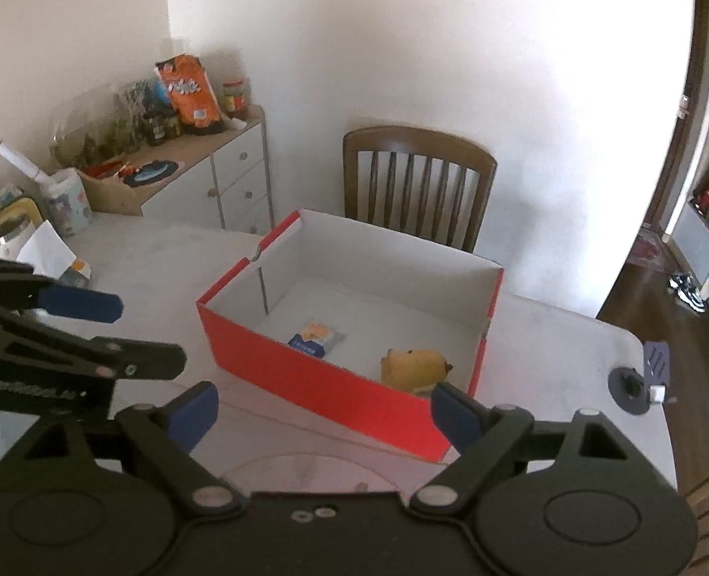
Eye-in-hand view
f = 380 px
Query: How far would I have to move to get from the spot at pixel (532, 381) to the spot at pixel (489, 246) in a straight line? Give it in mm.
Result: Somewhere around 870 mm.
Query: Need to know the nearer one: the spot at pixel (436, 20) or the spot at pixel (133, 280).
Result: The spot at pixel (133, 280) is closest.
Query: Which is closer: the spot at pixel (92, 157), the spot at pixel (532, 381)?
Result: The spot at pixel (532, 381) is closer to the camera.
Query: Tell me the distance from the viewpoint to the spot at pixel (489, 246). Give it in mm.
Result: Somewhere near 1229 mm.
